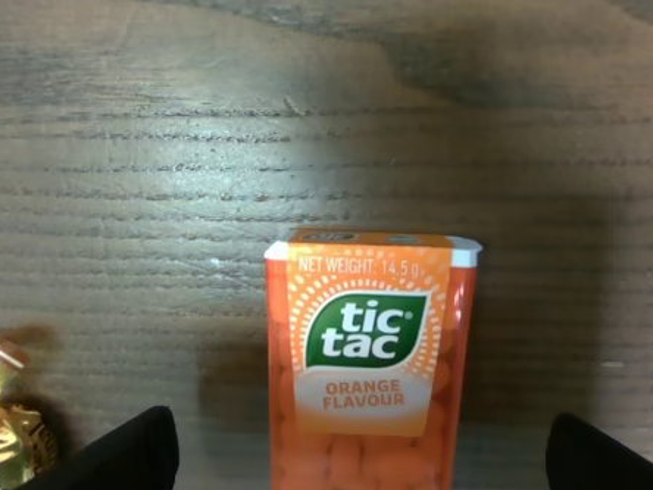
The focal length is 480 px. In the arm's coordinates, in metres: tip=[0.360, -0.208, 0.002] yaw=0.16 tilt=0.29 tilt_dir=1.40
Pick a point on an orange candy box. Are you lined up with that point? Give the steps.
Orange candy box: pixel (365, 398)
Spot straight below the gripper: (352, 442)
Gap right in the picture ≈ 0.002 m
Gap up in the picture ≈ 0.014 m
Picture right, in the arm's axes = (cos(yaw), sin(yaw)) = (cos(0.16), sin(0.16)) = (0.987, 0.159)
Picture up, in the arm's axes = (-sin(yaw), cos(yaw)) = (-0.159, 0.987)
Move = gap right × picture right + gap up × picture up = 0.002 × (0.987, 0.159) + 0.014 × (-0.159, 0.987) = (0.000, 0.014) m
New position = tip + move = (0.360, -0.208) + (0.000, 0.014) = (0.360, -0.194) m
Length of the move = √(0.000² + 0.014²) = 0.014 m
Lined up (within 0.02 m)? 0.014 < 0.02, so yes
